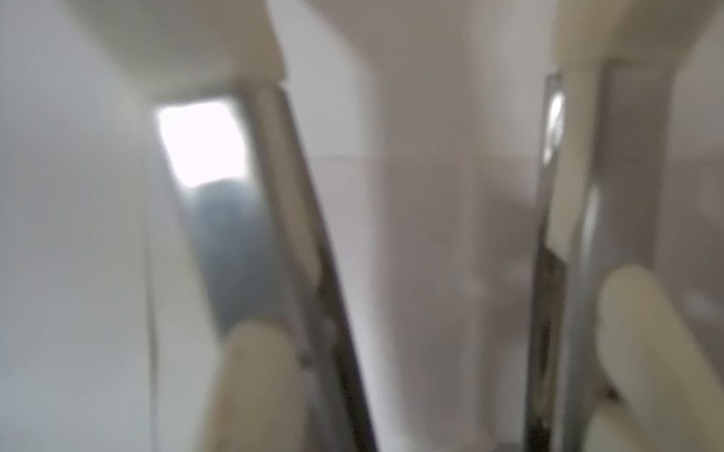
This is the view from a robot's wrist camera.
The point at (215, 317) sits 7.7 centimeters from the camera.
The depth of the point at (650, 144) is 7.5 centimeters.
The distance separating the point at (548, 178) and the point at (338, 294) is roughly 4.1 centimeters.
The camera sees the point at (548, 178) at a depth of 8.5 centimeters.
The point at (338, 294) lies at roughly 7.8 centimeters from the camera.
